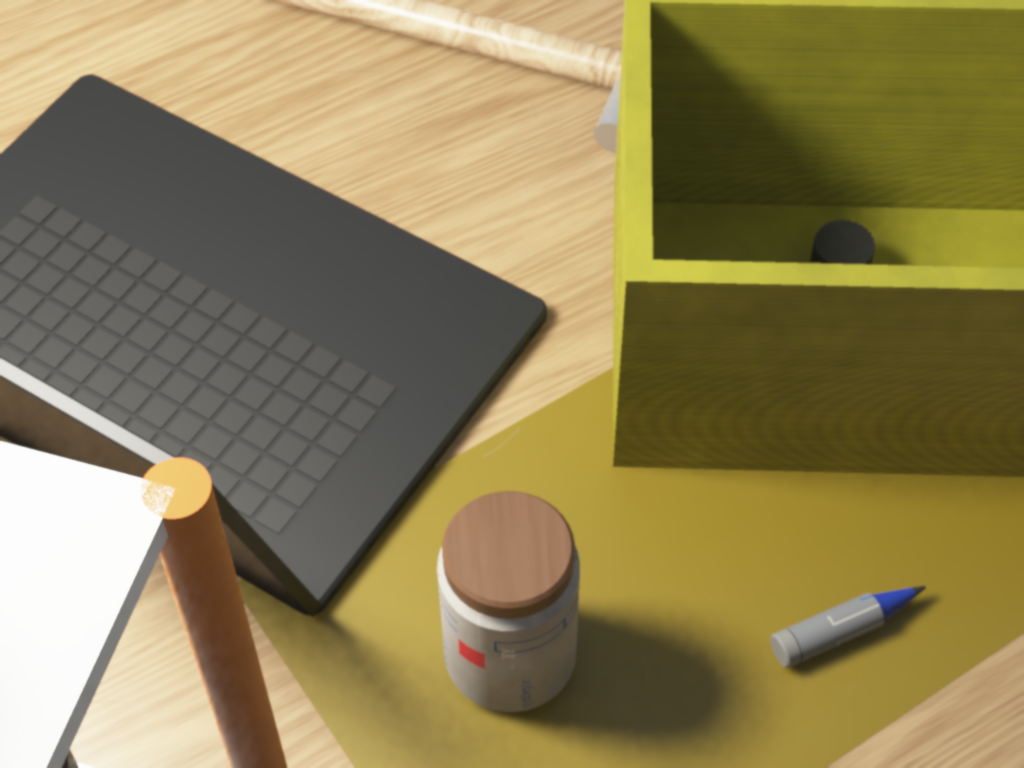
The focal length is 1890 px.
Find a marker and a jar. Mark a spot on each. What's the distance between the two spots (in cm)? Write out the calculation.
Marker: pixel (838, 625), depth ≈ 96.8 cm
Jar: pixel (509, 600), depth ≈ 86.6 cm
Offset across the image ≈ 17.0 cm
Depth offset = 96.8 − 86.6 = 10.2 cm
Distance = √(offset across the image² + depth offset²) = √(17.0² + 10.2²) = 19.8 cm
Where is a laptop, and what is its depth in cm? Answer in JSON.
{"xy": [236, 332], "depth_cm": 108.2}
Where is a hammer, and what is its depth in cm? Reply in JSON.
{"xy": [491, 44], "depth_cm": 119.8}
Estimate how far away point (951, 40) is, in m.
1.023
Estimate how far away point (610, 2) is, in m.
1.245
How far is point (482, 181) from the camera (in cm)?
116.0
